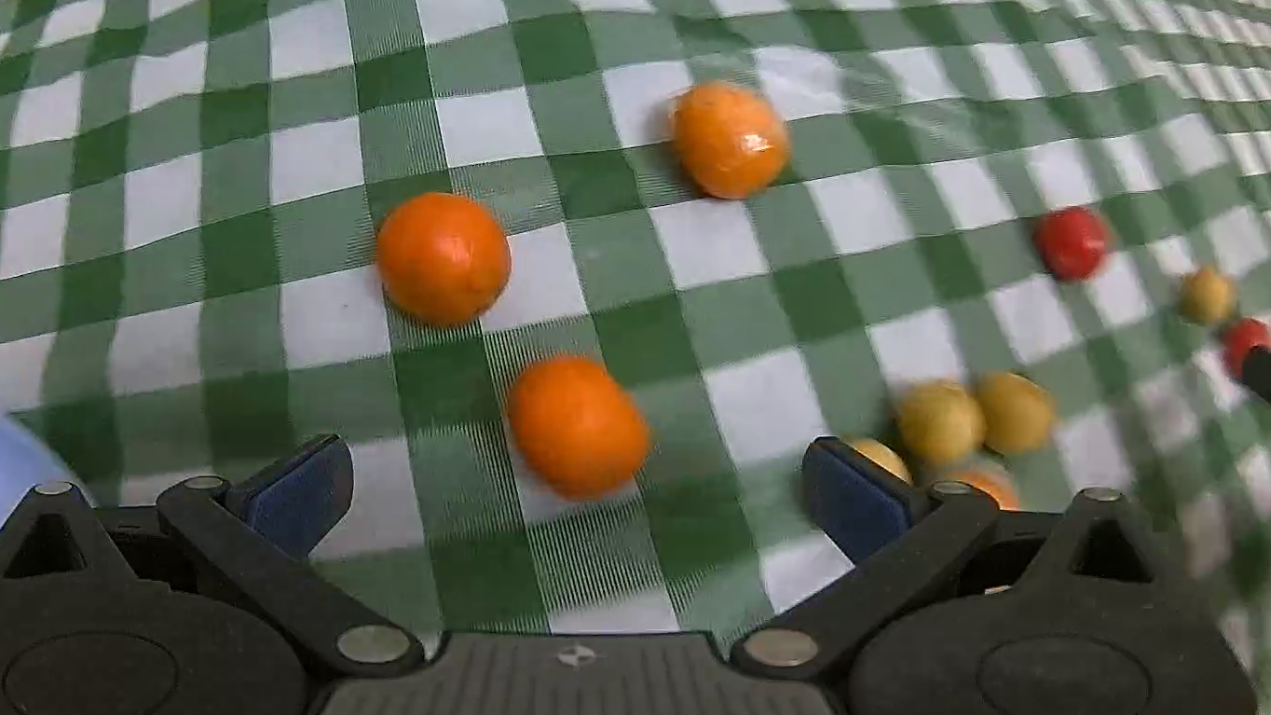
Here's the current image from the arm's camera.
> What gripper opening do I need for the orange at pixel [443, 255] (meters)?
Close to 0.037 meters.
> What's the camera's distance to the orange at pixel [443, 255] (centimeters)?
The orange at pixel [443, 255] sits about 18.0 centimeters away.
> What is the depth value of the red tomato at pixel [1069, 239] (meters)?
Roughly 0.217 meters from the viewpoint.
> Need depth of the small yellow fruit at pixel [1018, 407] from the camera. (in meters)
I'd say 0.183 meters.
